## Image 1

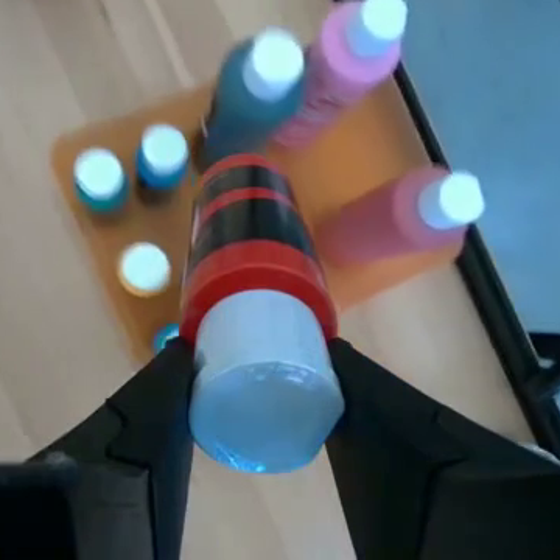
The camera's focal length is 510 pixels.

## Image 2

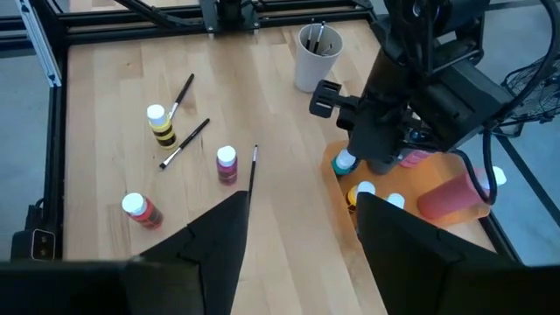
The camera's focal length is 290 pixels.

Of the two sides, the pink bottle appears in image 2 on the right.
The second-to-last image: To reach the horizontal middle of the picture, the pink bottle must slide left.
